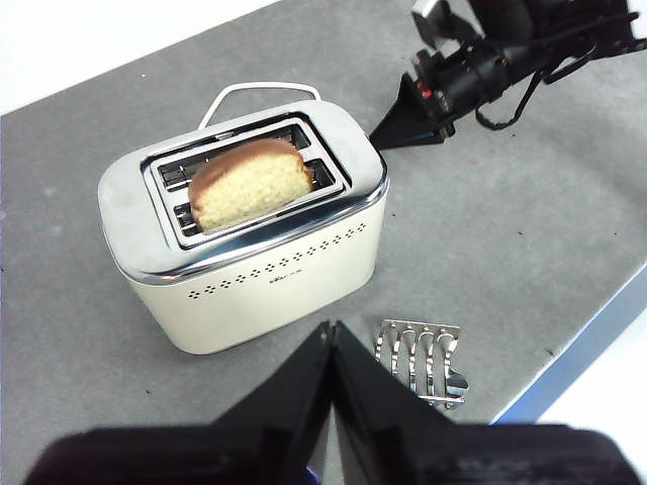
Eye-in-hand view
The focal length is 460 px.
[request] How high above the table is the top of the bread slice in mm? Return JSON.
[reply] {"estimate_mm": 218}
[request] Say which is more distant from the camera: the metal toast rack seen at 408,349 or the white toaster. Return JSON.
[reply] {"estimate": "metal toast rack"}
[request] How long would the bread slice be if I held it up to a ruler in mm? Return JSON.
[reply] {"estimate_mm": 99}
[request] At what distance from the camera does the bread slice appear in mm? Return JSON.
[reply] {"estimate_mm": 373}
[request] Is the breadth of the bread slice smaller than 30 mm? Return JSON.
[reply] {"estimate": false}
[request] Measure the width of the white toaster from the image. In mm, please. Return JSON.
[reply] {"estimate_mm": 234}
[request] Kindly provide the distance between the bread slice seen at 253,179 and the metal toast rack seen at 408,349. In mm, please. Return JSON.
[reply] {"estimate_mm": 264}
